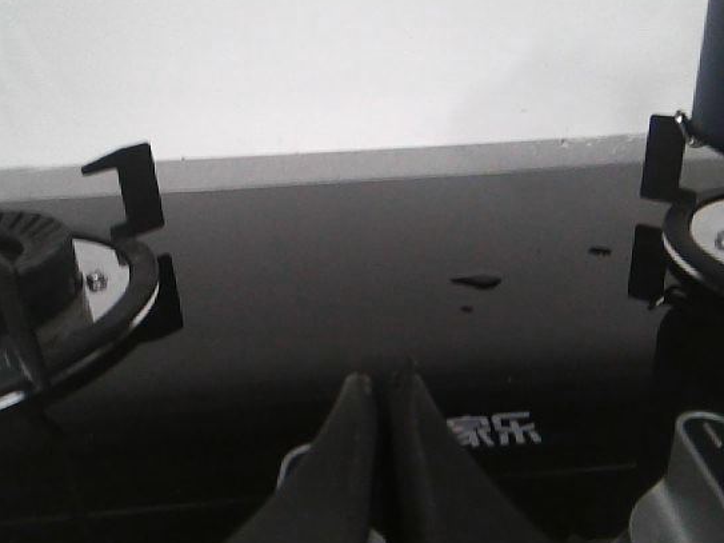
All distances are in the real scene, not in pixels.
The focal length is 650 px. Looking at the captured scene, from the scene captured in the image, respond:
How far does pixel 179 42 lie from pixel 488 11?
245 millimetres

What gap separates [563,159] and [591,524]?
0.367 meters

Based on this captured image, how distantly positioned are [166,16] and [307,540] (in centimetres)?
50.9

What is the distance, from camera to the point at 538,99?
54.7 cm

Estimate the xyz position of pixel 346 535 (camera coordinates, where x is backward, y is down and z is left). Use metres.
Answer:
(-0.065, 0.025, 0.001)

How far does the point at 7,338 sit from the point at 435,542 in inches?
10.38

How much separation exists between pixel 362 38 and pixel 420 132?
0.093 meters

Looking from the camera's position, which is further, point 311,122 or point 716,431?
point 311,122

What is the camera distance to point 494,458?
0.708 feet

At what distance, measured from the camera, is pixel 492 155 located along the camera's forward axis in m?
0.523

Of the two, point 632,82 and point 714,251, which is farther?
point 632,82

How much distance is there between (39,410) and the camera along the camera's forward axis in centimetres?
25.4

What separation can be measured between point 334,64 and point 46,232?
0.916 ft

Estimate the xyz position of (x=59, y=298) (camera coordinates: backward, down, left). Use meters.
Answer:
(-0.304, 0.012, 0.137)

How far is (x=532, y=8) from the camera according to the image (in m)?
0.511

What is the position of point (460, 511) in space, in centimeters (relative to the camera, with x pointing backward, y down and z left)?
(-6.7, 2.4, -1.0)

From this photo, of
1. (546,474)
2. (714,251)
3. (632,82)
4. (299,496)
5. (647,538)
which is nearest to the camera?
(299,496)

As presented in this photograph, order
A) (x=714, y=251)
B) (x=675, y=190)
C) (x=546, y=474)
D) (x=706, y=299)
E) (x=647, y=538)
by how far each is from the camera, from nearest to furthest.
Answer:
1. (x=647, y=538)
2. (x=546, y=474)
3. (x=706, y=299)
4. (x=714, y=251)
5. (x=675, y=190)

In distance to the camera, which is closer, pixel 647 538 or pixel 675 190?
pixel 647 538

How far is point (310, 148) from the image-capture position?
555 mm

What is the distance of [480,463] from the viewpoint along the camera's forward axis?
21.4cm

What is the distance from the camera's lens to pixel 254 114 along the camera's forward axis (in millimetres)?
538

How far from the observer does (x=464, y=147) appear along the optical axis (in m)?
0.548
